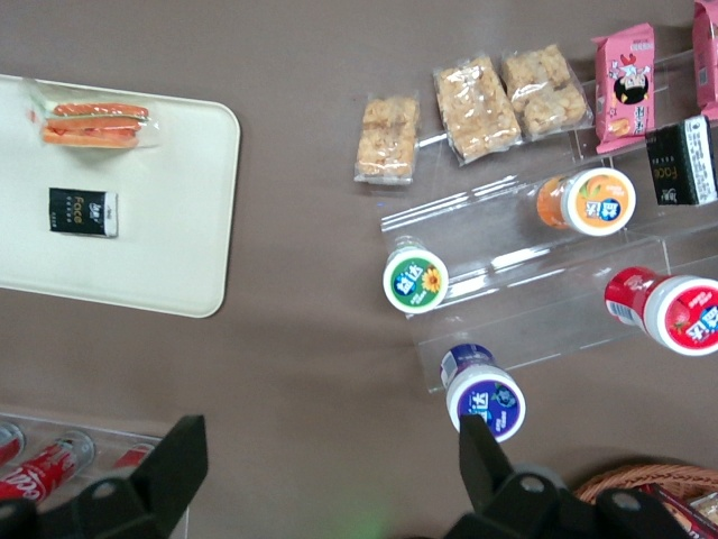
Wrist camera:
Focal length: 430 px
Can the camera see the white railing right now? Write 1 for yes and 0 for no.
0

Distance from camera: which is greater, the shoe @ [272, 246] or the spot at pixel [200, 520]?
shoe not found

